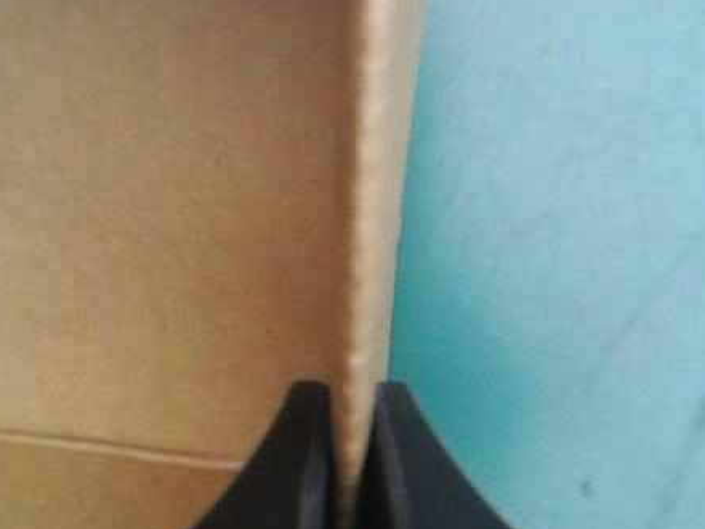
Is point (535,521) or point (289,409) the nearer one?
point (289,409)
Camera distance of point (572,473)?
22.5cm
Can you estimate how far point (417,164) is from point (572,473)?
9.7cm
What's the z-distance of point (616,308) from the camera?
22.3cm
Straight-line distance, point (616,308) to point (588,491)?
5.1cm
Point (588,491) — depth?
22.5cm
How far is point (676,412) from where the picture was taken?
22.2cm
Tell me the distance from the viewpoint to point (417,164).
22.8cm
